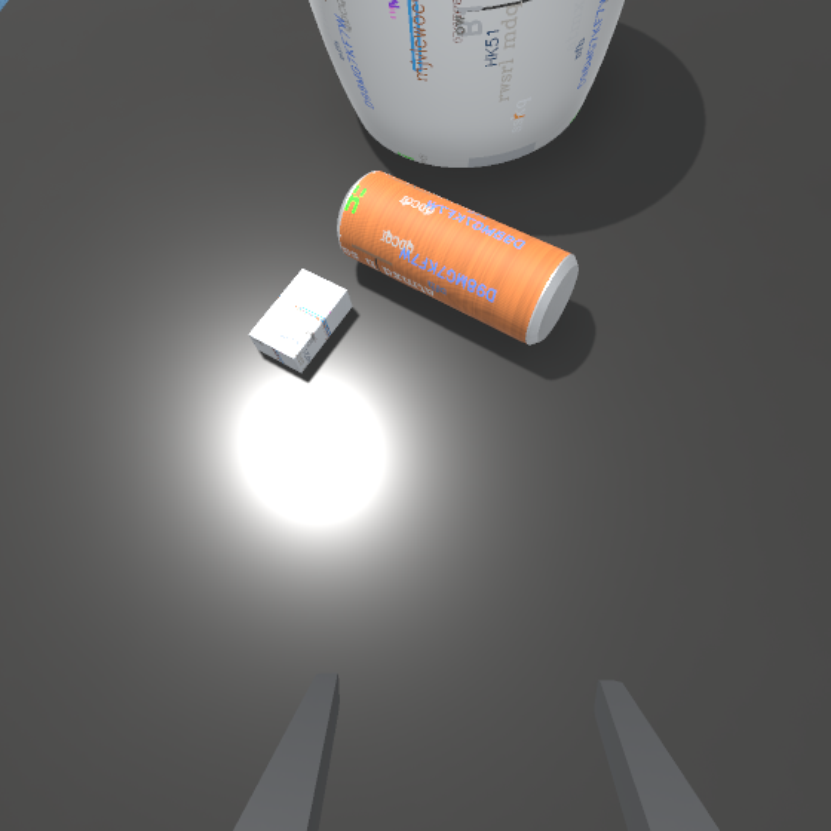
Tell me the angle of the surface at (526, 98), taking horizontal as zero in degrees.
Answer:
81 deg
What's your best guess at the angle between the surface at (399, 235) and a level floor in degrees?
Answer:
39 deg
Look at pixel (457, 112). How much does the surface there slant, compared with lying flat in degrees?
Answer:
81 deg
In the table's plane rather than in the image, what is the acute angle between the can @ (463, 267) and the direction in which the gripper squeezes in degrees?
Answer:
32 deg
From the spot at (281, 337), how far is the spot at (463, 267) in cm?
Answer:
11.1 centimetres
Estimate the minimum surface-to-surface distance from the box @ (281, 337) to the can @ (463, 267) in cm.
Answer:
2.0 centimetres
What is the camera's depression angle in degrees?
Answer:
64 deg
